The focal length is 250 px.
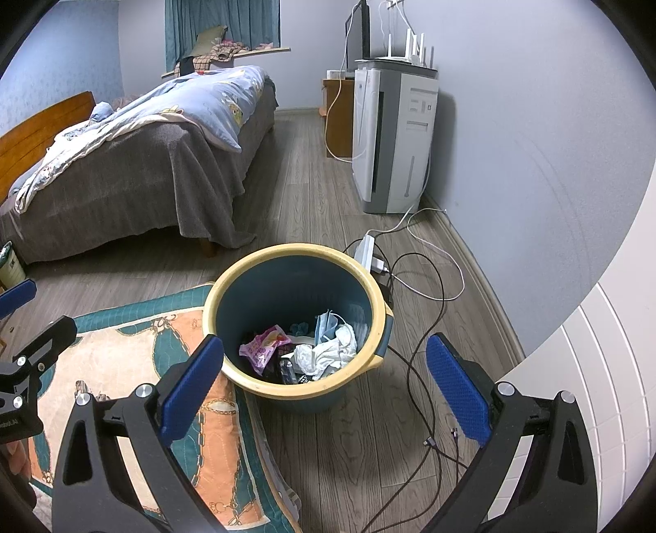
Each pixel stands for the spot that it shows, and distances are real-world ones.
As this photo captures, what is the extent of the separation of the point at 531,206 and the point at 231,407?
68.1 cm

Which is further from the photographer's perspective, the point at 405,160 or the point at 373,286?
the point at 405,160

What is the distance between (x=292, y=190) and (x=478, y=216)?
804mm

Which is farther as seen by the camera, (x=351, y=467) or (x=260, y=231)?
(x=260, y=231)

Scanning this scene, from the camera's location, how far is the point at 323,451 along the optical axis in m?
0.40

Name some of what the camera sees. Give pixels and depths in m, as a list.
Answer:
- power strip (365, 250): 0.717 m
- blue face mask (324, 324): 0.466 m
- pink wrapper (265, 347): 0.429 m

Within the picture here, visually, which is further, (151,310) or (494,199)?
(494,199)

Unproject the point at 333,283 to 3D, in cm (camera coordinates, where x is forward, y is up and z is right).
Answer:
(44.1, -2.5, 1.5)

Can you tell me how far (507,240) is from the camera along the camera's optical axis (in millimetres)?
517

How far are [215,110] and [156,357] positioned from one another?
703 millimetres

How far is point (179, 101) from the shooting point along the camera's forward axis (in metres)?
0.54

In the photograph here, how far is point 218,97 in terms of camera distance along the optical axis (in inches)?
26.52

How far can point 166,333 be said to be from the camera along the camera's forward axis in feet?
1.08

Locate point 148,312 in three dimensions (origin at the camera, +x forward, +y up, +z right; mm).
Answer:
(346, -74, -298)

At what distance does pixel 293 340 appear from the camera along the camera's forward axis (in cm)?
48.9

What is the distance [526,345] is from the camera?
1.445ft

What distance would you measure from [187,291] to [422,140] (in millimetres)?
849

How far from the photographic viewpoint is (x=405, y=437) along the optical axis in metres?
0.41
